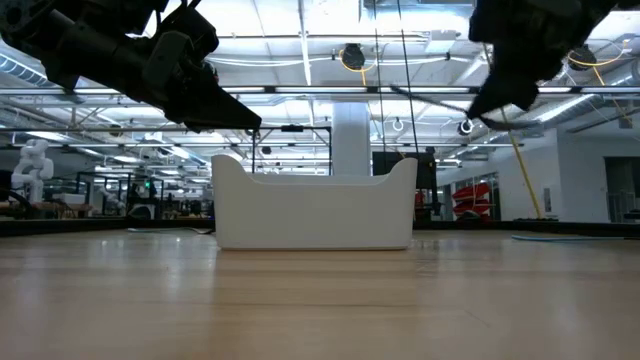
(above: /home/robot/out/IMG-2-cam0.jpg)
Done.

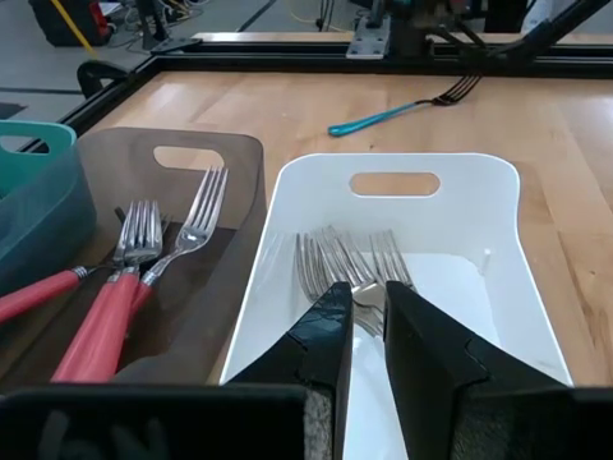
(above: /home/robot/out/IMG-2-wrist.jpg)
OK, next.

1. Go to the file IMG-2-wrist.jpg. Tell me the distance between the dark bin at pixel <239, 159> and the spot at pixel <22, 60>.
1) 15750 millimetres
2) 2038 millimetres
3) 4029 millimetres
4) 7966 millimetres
3) 4029 millimetres
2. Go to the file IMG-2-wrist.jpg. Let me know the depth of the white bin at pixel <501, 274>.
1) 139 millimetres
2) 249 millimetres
2) 249 millimetres
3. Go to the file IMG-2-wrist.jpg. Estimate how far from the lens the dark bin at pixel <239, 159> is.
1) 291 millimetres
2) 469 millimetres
1) 291 millimetres
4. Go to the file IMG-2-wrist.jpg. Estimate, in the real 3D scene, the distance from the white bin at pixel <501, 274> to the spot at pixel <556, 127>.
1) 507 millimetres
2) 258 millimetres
2) 258 millimetres
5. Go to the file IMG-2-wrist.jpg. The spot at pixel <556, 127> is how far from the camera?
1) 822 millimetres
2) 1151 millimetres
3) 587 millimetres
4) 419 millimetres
4) 419 millimetres
